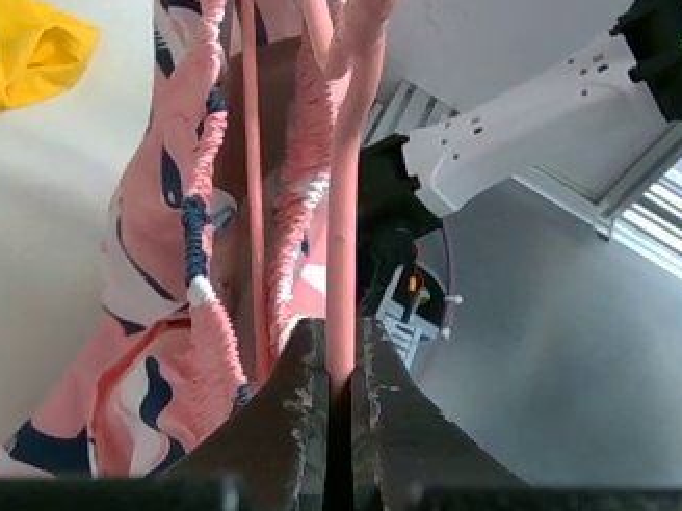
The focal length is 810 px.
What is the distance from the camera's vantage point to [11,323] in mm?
626

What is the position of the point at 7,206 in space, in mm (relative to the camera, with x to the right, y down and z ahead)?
(-282, -42, 682)

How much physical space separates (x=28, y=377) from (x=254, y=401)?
559mm

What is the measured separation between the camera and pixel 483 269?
2.796 ft

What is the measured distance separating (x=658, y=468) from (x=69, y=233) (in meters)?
0.588

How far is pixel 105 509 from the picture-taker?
0.034m

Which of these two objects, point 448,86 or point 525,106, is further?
point 448,86

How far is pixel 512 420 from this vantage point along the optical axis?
75.0cm

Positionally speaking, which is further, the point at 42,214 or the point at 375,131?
the point at 375,131

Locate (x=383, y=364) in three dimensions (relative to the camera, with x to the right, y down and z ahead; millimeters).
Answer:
(6, 15, 114)

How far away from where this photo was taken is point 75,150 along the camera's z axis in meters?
0.745

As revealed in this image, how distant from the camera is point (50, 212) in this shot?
696 millimetres

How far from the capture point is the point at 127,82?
818 mm

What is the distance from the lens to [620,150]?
3.052ft

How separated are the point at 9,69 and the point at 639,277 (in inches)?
27.95

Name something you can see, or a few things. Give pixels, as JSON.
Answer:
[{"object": "shorts", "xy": [188, 144]}]

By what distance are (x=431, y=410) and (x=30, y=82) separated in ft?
2.445

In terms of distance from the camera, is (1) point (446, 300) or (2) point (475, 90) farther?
(2) point (475, 90)
